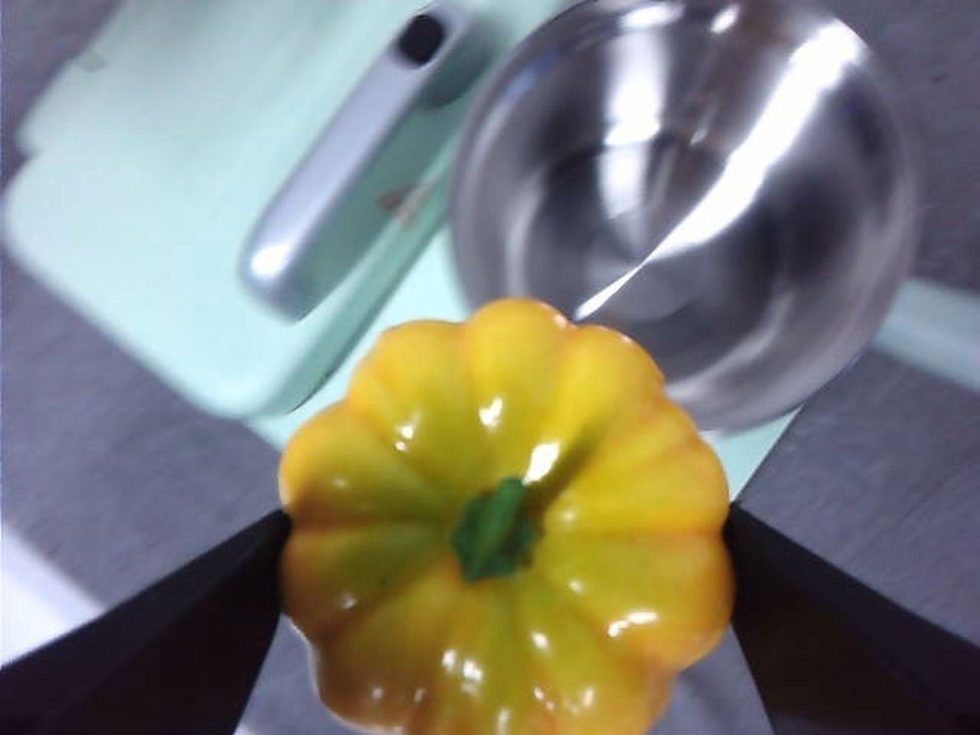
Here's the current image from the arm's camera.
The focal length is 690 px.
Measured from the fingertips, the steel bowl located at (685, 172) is 206 mm away.
